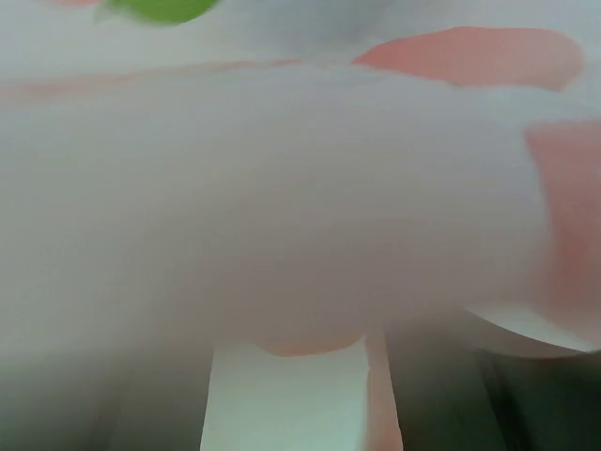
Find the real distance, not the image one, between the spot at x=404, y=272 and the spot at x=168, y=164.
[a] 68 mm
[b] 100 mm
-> b
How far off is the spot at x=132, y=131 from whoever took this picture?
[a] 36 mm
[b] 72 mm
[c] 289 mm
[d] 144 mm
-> d
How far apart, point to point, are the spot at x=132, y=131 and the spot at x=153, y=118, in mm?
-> 9 mm
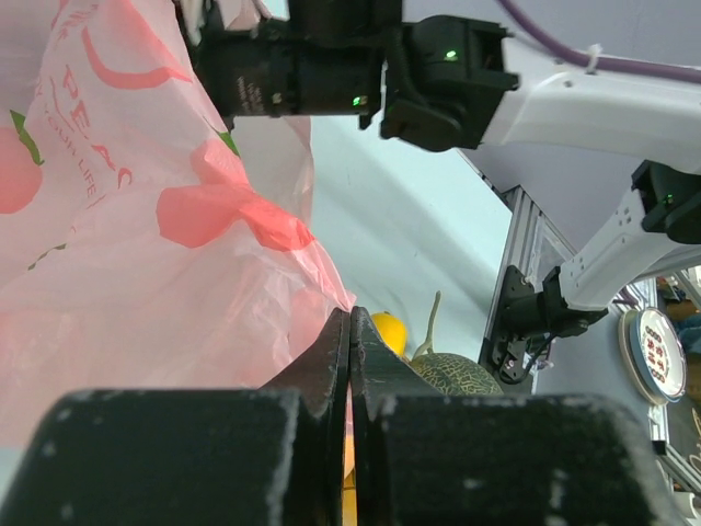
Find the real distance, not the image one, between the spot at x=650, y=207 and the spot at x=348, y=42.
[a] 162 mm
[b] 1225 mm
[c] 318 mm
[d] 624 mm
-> c
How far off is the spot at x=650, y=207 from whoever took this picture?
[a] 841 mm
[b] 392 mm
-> b
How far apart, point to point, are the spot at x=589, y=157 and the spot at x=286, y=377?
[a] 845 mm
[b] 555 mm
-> a
